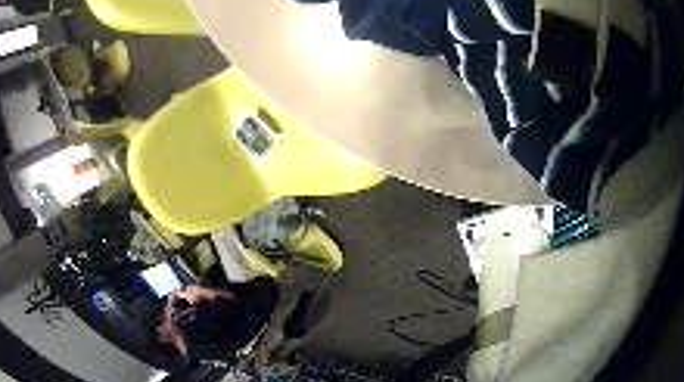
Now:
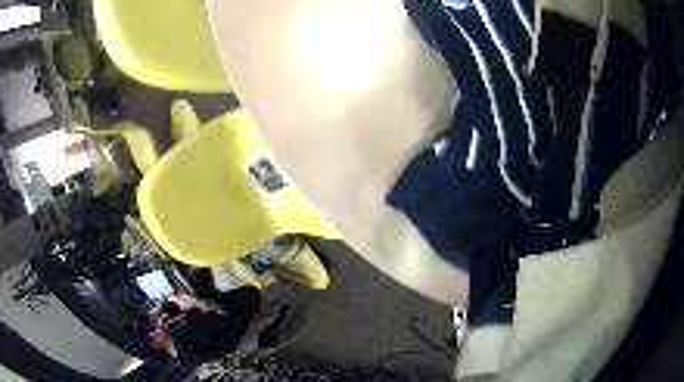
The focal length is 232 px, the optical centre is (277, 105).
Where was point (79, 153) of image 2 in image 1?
[88, 170]
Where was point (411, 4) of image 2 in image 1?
moved
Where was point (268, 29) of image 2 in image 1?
out of view
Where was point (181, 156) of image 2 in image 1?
[167, 117]
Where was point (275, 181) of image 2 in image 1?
[263, 140]
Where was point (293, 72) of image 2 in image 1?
out of view
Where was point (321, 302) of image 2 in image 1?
[340, 282]
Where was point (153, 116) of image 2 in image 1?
hidden
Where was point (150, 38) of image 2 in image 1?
out of view
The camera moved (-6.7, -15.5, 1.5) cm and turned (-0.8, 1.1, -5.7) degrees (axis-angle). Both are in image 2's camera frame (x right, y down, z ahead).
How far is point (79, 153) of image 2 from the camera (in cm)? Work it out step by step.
Same point in image 1: (88, 170)
Lens distortion: too large to triangulate
Depth ≈ 438.7 cm
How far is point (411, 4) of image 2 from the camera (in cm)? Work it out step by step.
Same point in image 1: it moved, so can't triangulate
Depth ≈ 13.6 cm
